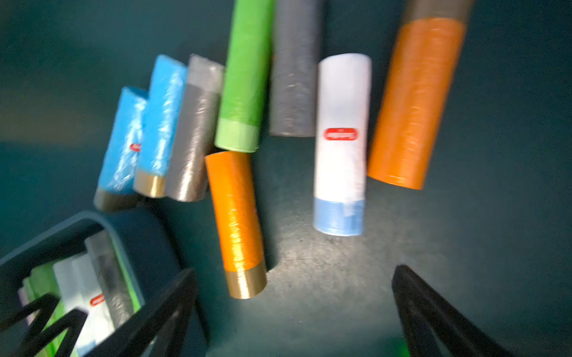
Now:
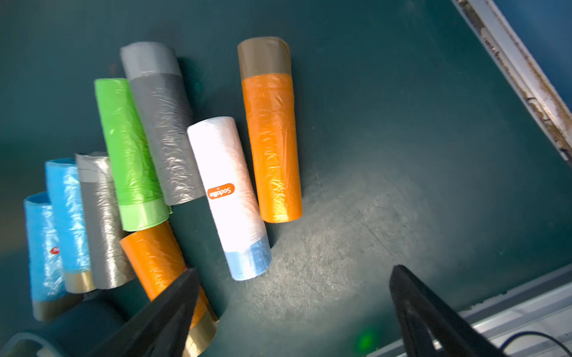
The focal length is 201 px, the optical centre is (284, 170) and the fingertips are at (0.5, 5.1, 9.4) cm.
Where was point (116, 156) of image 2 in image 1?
[235, 67]
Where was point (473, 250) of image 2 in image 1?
out of view
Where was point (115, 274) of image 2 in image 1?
[188, 188]
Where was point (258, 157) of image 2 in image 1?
[401, 108]
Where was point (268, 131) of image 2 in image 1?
[425, 83]
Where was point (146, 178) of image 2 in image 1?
[255, 100]
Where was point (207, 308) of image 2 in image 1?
[263, 255]
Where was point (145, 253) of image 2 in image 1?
[230, 175]
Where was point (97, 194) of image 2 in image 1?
[201, 101]
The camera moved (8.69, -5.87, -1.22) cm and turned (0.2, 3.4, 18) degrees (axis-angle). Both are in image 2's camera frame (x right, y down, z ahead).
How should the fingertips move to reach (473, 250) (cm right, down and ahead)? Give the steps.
In image 1: out of view, so can't triangulate
Depth: about 19.1 cm
Right of the camera: about 18.0 cm
Down from the camera: about 7.1 cm
Offset = (right, down, depth) - fingertips = (18.0, 7.1, 19.1) - (0.5, 5.1, 9.4) = (17.5, 2.0, 9.7) cm
Between the fingers? no
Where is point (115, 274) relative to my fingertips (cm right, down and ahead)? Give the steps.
In image 1: (188, 188)
Lens distortion: small
Corrected for the turn = (188, 188) rotated by (-0.2, -3.4, -18) degrees = (184, 221)
Shift in x = 184 - 115 = 69 px
Pixels from centre = 184 - 284 = -100 px
Depth = (focal length * move right - pixels from centre * move ahead) / shift = (201 * 8.69 - (-100) * (-1.22)) / 69 = (1746.69 - 122) / 69 = 1624.69 / 69 = 23.5 cm
Right of the camera: about -19.9 cm
Down from the camera: about 11.4 cm
Offset = (right, down, depth) - fingertips = (-19.9, 11.4, 23.5) - (0.5, 5.1, 9.4) = (-20.4, 6.3, 14.1) cm
Between the fingers? no
